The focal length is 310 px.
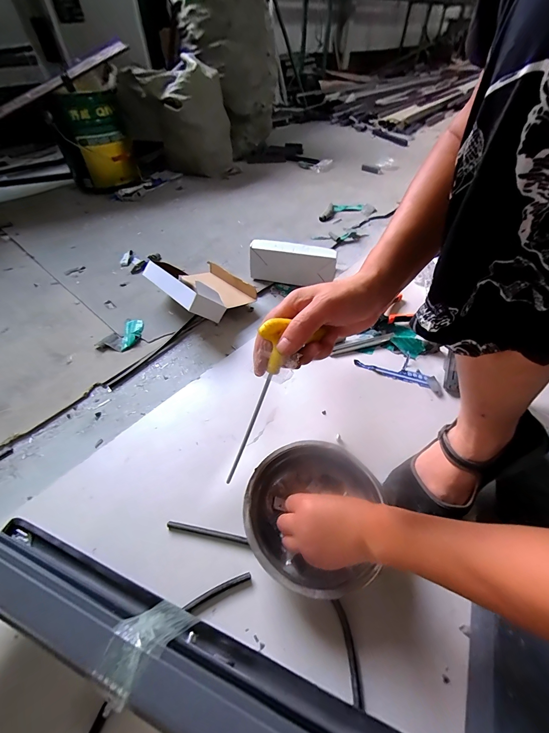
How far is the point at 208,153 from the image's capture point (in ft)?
4.510

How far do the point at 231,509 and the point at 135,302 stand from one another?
59.1 centimetres

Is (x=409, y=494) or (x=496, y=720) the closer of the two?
(x=496, y=720)

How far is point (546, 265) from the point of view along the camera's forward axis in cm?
17.2

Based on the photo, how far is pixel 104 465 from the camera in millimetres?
494

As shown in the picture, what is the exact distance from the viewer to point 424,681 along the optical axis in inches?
12.83

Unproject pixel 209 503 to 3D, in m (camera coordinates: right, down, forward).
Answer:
(-0.095, 0.202, 0.450)

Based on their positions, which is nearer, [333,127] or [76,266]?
[76,266]

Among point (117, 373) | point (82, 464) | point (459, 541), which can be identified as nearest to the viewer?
point (459, 541)

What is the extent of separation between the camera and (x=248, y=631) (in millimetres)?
354

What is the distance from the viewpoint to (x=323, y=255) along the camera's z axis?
767 mm

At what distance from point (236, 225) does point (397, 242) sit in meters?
0.945

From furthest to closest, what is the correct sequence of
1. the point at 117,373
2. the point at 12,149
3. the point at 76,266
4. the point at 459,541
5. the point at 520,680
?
1. the point at 12,149
2. the point at 76,266
3. the point at 117,373
4. the point at 520,680
5. the point at 459,541

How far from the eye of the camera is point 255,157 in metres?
1.663

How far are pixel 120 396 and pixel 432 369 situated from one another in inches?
24.56

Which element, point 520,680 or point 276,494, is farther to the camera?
point 276,494

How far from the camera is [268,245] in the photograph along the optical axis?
779mm

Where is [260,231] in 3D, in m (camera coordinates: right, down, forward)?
(-0.049, -0.484, 1.101)

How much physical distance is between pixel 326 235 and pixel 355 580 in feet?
3.210

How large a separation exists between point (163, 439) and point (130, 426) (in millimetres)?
72

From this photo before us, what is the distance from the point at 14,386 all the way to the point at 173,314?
1.130 feet

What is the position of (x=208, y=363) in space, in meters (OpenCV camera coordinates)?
(-0.139, -0.006, 0.649)

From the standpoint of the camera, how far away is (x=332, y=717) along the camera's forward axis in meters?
0.257
